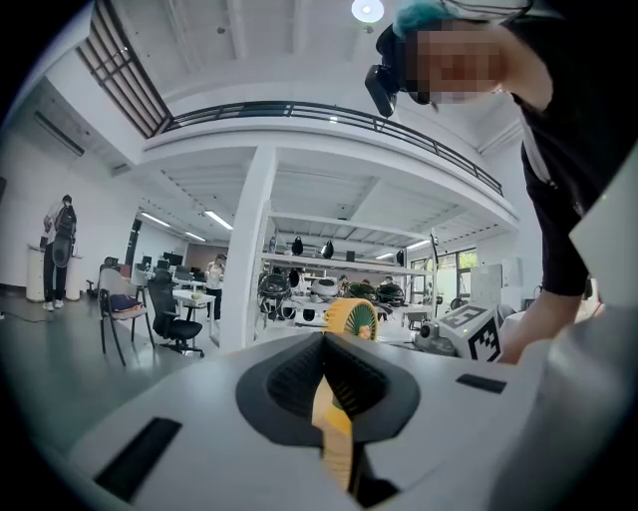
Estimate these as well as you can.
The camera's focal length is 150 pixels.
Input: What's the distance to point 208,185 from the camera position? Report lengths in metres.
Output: 2.405 metres
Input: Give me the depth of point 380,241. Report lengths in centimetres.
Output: 206.7 centimetres
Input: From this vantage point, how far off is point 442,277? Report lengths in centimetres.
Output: 482.7 centimetres
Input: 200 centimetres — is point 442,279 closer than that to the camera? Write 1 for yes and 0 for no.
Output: 0
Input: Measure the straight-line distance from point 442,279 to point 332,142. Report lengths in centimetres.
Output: 598.3 centimetres
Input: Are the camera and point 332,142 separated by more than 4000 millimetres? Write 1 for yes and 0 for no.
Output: 0
